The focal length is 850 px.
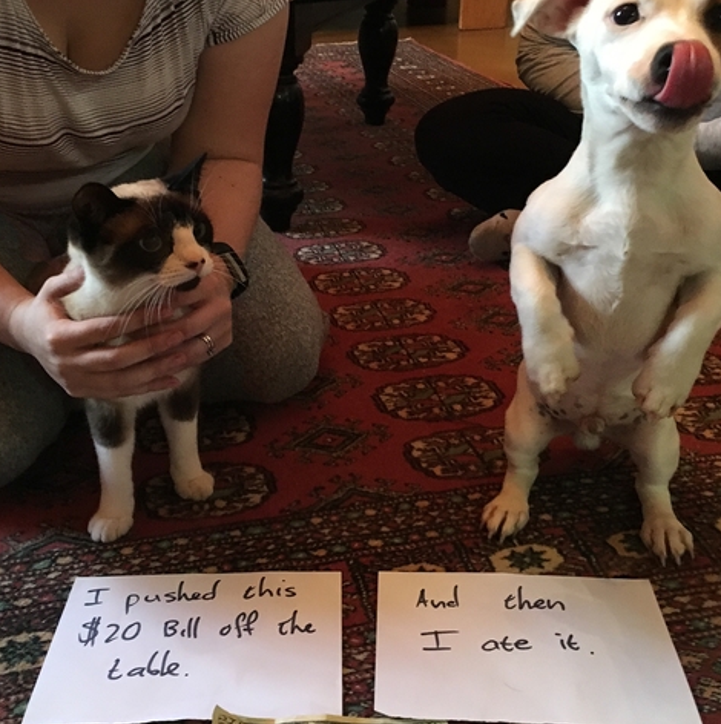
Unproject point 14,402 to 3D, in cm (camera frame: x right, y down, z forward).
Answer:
(-43, 5, 105)

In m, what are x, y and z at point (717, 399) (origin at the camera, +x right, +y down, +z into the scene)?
(0.54, 0.06, 1.27)

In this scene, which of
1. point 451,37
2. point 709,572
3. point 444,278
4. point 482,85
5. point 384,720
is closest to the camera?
point 384,720

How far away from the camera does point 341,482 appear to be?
1111 mm

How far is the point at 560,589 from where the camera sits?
3.04 ft

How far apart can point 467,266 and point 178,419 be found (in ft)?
2.78

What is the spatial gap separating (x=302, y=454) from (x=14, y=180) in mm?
506

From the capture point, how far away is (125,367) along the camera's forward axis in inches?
33.7

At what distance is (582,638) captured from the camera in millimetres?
867

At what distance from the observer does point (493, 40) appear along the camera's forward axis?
11.6ft

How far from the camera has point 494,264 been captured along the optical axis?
170 cm

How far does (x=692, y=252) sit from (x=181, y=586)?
25.2 inches

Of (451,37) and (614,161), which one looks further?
(451,37)

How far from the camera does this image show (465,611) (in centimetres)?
90

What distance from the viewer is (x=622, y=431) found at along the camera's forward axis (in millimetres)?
1016

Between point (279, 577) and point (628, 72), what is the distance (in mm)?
621

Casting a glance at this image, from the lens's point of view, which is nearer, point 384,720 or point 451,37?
point 384,720

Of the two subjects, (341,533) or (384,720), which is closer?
(384,720)

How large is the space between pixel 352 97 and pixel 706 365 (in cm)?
174

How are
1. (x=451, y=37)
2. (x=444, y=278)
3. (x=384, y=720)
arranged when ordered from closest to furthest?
(x=384, y=720) < (x=444, y=278) < (x=451, y=37)

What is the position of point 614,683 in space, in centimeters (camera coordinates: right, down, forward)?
(25, 31, 82)

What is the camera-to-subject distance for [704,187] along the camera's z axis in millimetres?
837

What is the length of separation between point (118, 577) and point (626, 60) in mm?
741
